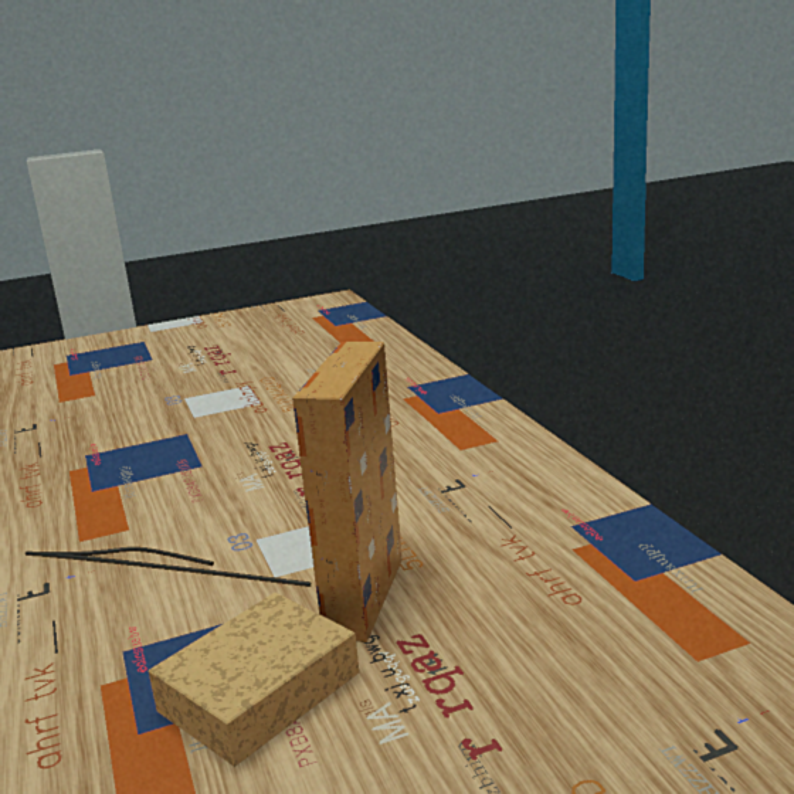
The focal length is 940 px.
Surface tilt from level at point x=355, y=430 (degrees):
90
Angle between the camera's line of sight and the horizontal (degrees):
22
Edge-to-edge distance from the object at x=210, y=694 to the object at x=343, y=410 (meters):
0.009
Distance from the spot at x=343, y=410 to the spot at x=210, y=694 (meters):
0.148
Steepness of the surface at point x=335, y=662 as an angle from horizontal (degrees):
90
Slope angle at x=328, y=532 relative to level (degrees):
90
